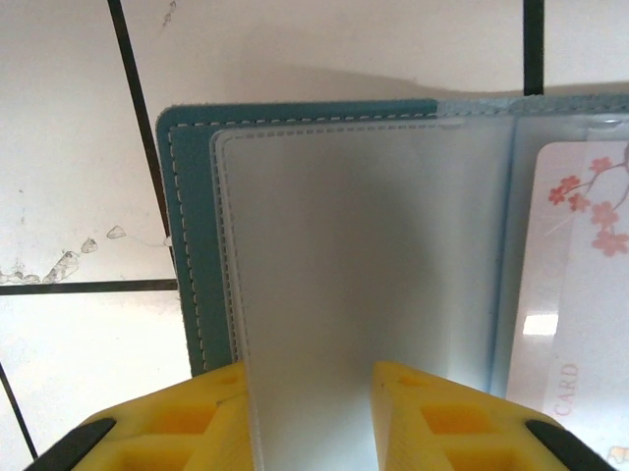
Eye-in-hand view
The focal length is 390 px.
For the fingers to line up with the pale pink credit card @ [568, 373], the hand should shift 6.3cm to the right.
